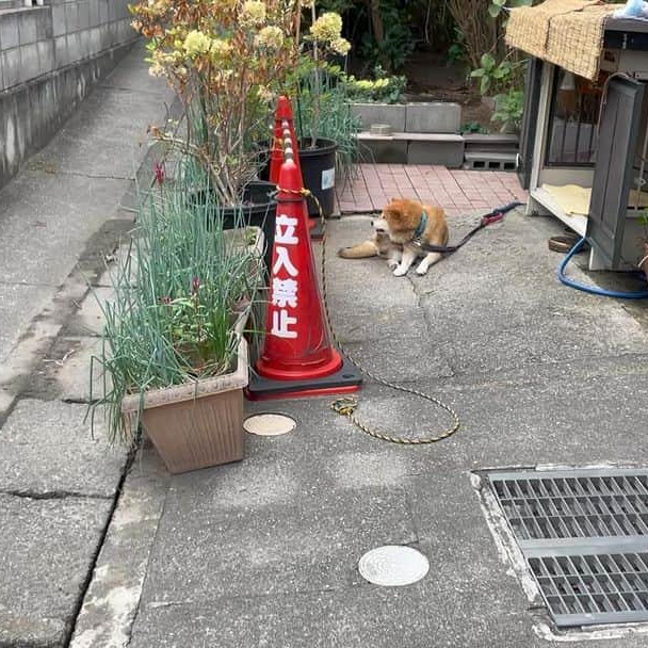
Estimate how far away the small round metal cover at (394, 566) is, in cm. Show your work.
Opposite edges: (357, 566), (430, 566)
Real span ≈ 22.6 cm
Apparent span = 430 − 357 = 73 px
Focal length ≈ 850 px
Distance from the camera = focal length × real span ÷ apparent span = 850 × 22.6 ÷ 73 = 263.2 cm
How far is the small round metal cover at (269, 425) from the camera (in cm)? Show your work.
Opposite edges: (243, 425), (296, 425)
Real span ≈ 21.8 cm
Apparent span = 296 − 243 = 53 px
Distance from the camera = focal length × real span ÷ apparent span = 850 × 21.8 ÷ 53 = 349.6 cm
